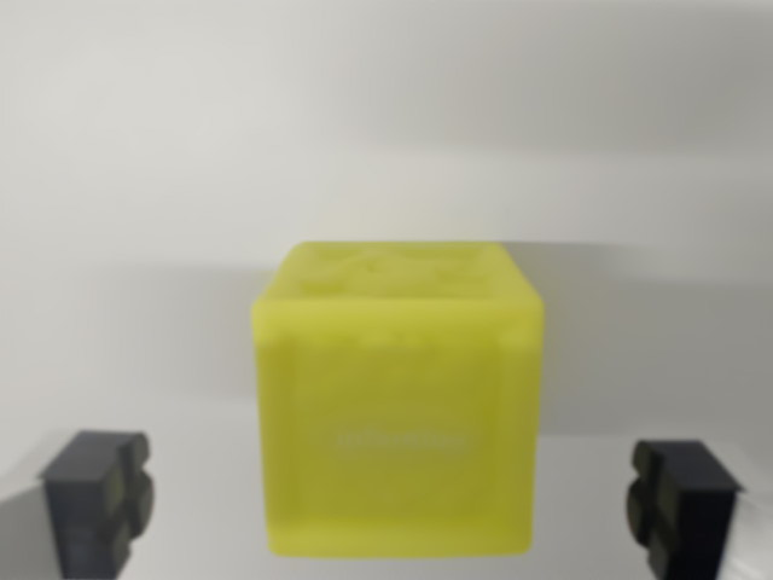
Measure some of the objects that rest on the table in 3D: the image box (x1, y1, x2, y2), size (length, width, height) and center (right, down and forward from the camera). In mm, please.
yellow cube: [252, 243, 544, 557]; [55, 52, 54]; [3, 20, 141] mm

